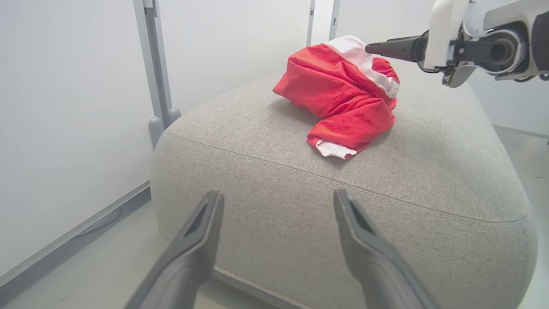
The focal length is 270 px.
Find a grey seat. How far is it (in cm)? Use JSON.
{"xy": [429, 188], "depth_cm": 31.2}
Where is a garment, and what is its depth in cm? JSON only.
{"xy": [339, 92], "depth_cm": 36.2}
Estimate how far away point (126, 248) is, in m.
0.650
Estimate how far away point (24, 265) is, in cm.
50.9
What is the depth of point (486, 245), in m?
0.285
